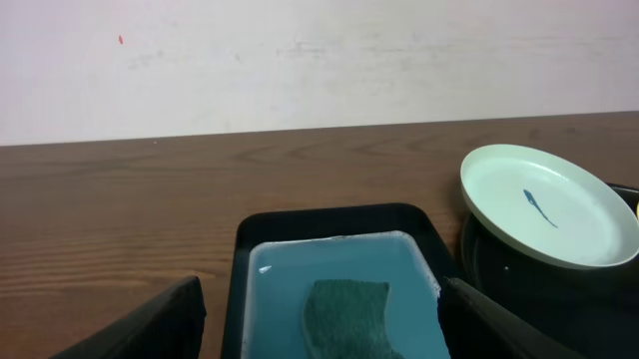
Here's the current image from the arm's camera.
Q1. how far away is the spot at pixel (229, 298) from the camera in this shot
A1. 264 mm.

Q2. What's the camera's distance to the sponge at (347, 319)?
A2. 241 mm.

Q3. Would you say the spot at pixel (458, 285) lies more than 36 mm from where the camera is? Reply YES or NO.
A3. YES.

